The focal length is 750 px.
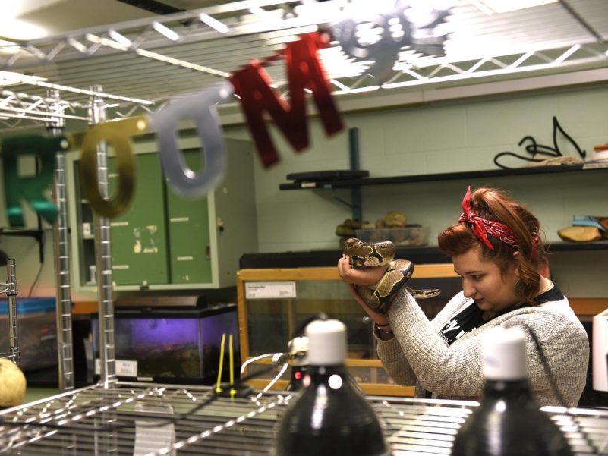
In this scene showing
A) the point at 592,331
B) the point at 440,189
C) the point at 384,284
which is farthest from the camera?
the point at 440,189

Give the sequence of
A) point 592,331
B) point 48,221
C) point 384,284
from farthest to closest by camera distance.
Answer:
point 592,331 > point 384,284 > point 48,221

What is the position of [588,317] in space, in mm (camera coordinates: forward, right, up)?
(3044, 1152, -363)

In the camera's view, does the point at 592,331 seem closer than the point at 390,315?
No

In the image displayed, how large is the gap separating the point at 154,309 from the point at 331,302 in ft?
2.97

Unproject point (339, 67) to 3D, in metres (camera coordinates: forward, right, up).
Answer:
(1.27, 0.06, 0.27)

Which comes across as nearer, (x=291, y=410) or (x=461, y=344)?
(x=291, y=410)

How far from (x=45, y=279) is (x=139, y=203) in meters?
1.23

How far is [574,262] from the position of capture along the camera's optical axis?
11.0 ft

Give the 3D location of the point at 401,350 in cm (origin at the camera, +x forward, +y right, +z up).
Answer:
(178, 23, -29)

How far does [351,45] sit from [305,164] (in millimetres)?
3051

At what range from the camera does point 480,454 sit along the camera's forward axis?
637 mm

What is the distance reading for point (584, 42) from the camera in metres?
1.06

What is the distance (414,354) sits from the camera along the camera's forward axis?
5.14ft

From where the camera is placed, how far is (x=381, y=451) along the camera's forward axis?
2.36 ft

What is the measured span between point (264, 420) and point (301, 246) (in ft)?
9.79

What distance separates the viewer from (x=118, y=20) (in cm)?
341

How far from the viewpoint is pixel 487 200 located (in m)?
1.68

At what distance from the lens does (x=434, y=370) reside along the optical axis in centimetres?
155

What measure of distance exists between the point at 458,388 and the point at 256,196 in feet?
8.81

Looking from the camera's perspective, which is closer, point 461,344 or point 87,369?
point 461,344

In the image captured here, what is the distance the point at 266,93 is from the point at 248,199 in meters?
3.18

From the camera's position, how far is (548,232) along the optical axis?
3.43 metres
